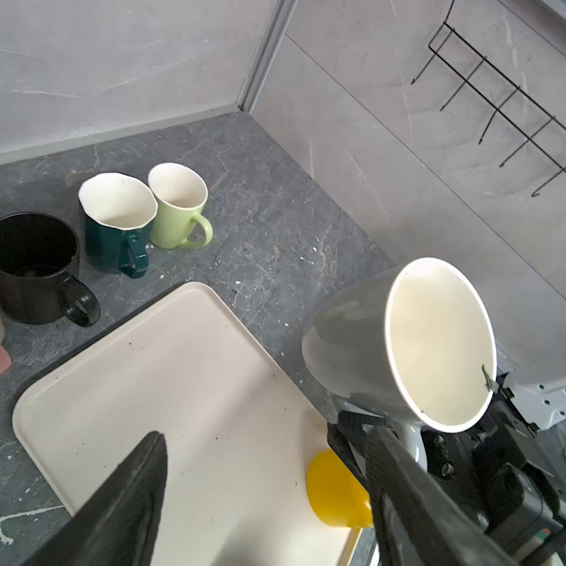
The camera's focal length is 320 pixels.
For 'the gripper does not have the green mug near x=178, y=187 on its ___ side' to be inaccurate in the camera view, which word goes in the blank, right or left? Left.
Suppose the image were accidentally flipped left-to-right. On which side of centre would the green mug then be, left or right? Right.
